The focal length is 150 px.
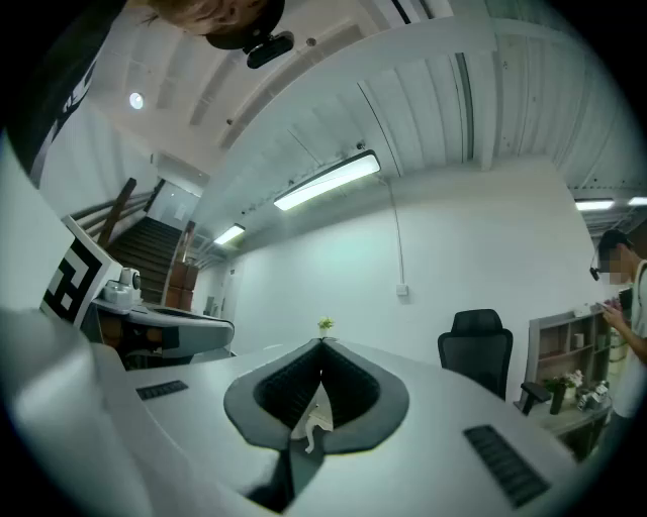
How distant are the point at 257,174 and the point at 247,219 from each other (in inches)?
47.16

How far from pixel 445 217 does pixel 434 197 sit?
10.09 inches

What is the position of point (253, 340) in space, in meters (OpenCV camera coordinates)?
(-1.104, 1.293, 2.089)

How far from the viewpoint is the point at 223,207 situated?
91.01 inches

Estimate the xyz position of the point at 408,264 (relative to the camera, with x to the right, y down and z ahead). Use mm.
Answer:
(736, 47, 1206)

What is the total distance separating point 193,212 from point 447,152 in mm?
3640

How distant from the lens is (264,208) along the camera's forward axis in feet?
7.642

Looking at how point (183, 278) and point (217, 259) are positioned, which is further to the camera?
point (217, 259)

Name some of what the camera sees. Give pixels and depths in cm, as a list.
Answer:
- flowers (326, 325): 121.7 cm

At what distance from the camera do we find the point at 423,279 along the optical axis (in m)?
1.098

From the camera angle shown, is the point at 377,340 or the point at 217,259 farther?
the point at 217,259

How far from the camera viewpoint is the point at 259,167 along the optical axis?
1580 millimetres

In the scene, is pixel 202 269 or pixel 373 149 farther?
pixel 202 269

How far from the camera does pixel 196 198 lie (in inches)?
86.85

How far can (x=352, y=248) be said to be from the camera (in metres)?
1.608

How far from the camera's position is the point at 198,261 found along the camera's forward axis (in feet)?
13.974

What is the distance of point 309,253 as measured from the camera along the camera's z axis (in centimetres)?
197.5

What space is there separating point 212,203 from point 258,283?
1.471 meters
